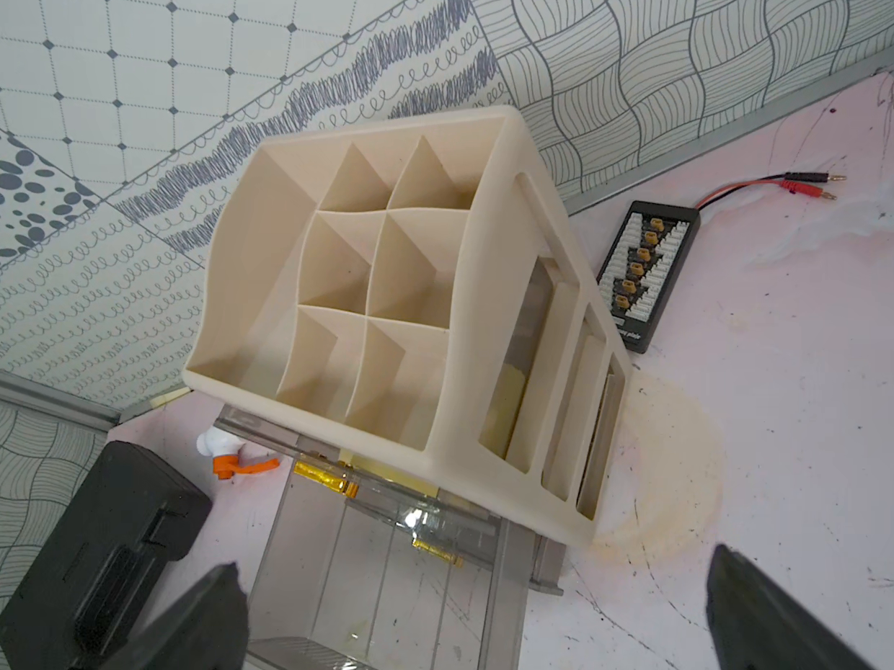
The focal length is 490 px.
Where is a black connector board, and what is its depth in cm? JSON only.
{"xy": [644, 261], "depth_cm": 46.9}
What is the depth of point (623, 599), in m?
0.36
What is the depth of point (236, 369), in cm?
30.6
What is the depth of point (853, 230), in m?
0.41
